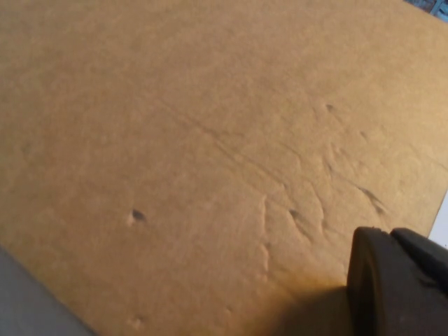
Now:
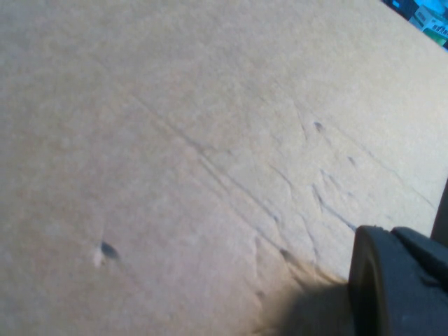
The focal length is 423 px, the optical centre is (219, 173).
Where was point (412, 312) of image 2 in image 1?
on the gripper
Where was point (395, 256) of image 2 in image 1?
on the gripper
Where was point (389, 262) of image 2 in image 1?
on the gripper
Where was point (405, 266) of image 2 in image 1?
on the gripper
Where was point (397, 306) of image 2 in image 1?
on the gripper
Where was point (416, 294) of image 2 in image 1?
on the gripper
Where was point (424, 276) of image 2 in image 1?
on the gripper
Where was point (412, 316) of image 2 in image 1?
on the gripper
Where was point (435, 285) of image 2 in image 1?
on the gripper
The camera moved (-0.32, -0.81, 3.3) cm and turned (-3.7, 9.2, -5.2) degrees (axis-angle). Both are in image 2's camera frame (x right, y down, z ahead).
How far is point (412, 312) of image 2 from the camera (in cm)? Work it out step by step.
Match in image 1: it moves with the camera, so can't triangulate
Depth by eye ≈ 7.4 cm
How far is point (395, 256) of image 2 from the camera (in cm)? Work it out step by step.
Match in image 1: it moves with the camera, so can't triangulate
Depth by eye ≈ 9.9 cm
